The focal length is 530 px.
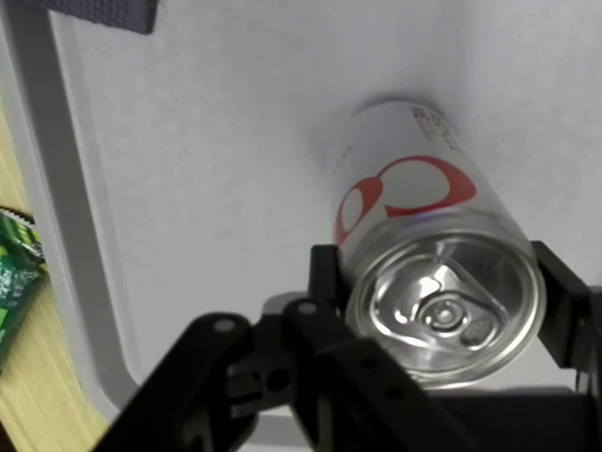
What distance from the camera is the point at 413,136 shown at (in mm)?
182

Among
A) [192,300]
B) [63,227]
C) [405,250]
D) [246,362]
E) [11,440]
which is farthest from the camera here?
[11,440]

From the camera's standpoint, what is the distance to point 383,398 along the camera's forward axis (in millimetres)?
83

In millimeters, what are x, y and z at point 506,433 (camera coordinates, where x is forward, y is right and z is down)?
(83, 33, 33)

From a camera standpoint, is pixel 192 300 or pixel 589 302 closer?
pixel 589 302

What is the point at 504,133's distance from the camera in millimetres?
220

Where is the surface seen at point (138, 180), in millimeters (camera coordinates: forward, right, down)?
(254, -77, -22)

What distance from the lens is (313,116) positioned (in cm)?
22.9

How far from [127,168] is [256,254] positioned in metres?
0.07

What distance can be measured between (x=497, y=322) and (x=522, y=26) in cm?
12.4

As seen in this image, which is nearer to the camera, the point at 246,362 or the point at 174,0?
the point at 246,362

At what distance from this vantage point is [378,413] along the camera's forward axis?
79 mm

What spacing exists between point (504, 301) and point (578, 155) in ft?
0.37

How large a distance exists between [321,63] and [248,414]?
0.492 feet

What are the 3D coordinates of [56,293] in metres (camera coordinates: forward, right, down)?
(0.273, -0.122, 0.034)

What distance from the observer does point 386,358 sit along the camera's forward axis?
0.09 m

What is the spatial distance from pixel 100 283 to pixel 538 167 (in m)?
0.22

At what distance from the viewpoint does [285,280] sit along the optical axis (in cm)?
26.9

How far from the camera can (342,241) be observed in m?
0.16

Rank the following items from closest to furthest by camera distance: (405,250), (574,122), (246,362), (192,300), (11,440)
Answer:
(246,362), (405,250), (574,122), (192,300), (11,440)

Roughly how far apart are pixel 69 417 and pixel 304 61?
0.27 meters

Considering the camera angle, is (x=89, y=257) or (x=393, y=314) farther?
(x=89, y=257)

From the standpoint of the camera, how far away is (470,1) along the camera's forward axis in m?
0.20
